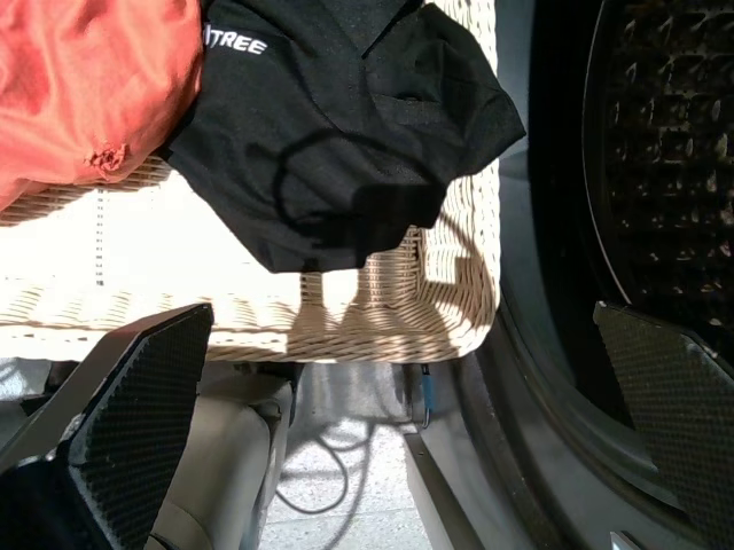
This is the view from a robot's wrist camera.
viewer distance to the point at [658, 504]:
16 cm
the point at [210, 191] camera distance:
27 cm
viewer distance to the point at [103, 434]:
6 cm
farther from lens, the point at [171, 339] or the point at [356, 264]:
the point at [356, 264]
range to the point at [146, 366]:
8 cm
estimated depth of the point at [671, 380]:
8 cm
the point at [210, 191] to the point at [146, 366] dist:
22 cm
